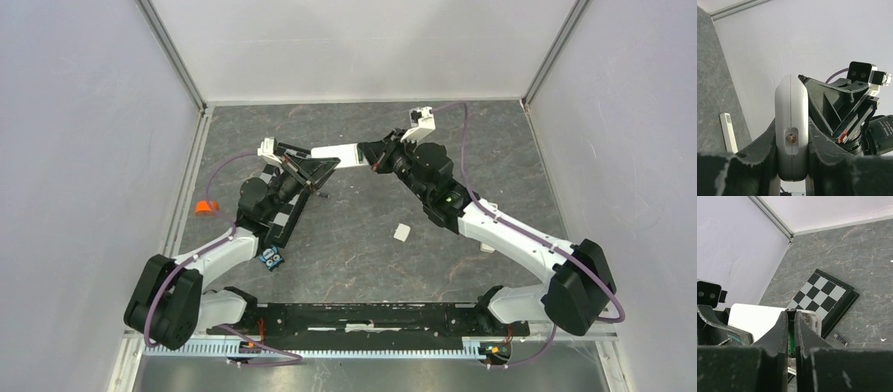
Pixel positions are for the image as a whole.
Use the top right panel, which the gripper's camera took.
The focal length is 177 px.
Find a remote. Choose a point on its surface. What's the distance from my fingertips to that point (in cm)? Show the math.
Where the fingertips would meet: pixel (793, 120), depth ≈ 14.9 cm
Remote: pixel (792, 122), depth ≈ 8.8 cm
Forward = object depth - fingertip depth = 8.8 - 14.9 = -6.1 cm
Right of the fingertips ≈ 0.0 cm
Down from the fingertips ≈ -0.7 cm
Straight-line distance = sqrt(forward^2 + right^2 + down^2) = sqrt((-6.1)^2 + 0.0^2 + (-0.7)^2) = 6.1 cm
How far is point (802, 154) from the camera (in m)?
0.090
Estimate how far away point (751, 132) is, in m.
0.818
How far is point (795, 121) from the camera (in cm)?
8.8
